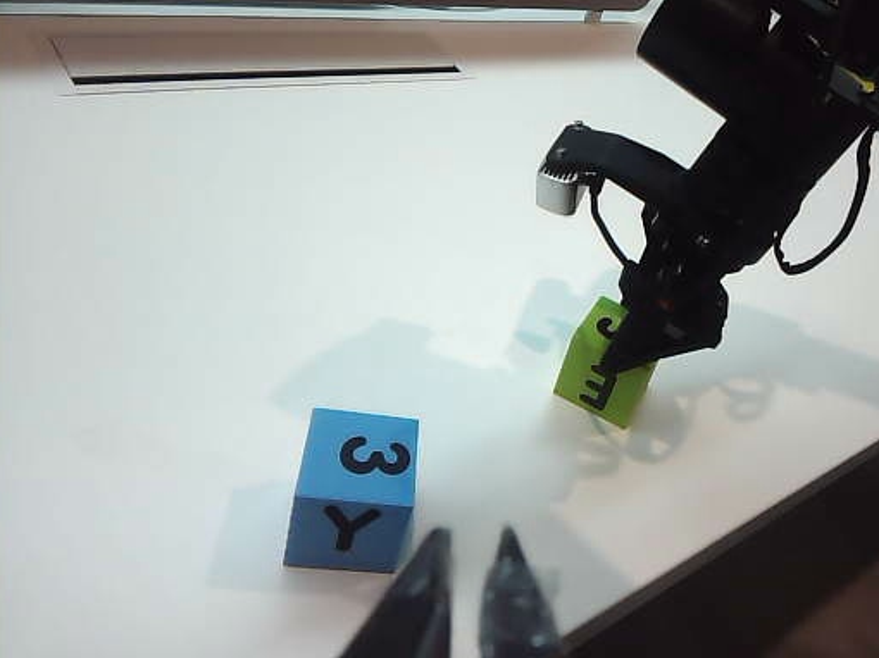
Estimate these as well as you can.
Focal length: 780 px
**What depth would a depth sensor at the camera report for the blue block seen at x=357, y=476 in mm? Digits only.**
354

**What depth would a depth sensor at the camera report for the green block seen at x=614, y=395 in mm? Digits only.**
486

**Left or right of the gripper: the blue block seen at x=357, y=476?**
left

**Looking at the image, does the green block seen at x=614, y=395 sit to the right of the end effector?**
yes

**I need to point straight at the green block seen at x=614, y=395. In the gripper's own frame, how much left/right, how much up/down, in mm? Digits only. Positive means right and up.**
46, -237

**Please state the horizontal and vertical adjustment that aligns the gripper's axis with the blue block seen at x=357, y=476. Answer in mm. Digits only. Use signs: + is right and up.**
-80, -183

